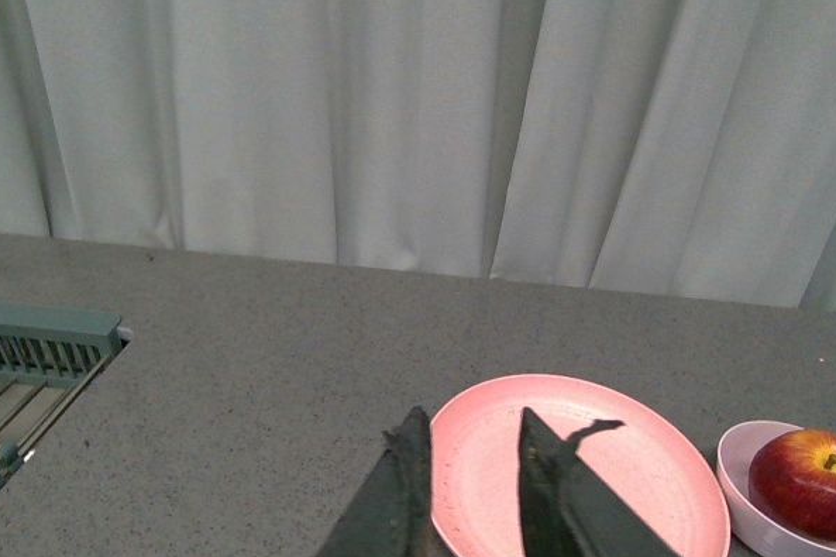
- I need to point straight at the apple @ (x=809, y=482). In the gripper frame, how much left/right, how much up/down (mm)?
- right by 261 mm and down by 219 mm
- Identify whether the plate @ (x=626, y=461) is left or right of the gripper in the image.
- right
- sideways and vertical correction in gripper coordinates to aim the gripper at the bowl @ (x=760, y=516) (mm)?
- right by 228 mm and down by 240 mm
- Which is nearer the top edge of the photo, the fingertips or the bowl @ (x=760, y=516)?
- the fingertips
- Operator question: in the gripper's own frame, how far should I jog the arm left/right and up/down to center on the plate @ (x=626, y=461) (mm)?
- right by 169 mm and down by 270 mm
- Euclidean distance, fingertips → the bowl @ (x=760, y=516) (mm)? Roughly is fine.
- about 380 mm
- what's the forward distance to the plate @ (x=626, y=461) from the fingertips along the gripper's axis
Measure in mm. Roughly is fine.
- about 269 mm
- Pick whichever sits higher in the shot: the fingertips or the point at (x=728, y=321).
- the point at (x=728, y=321)
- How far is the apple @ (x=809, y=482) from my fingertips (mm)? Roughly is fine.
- about 392 mm
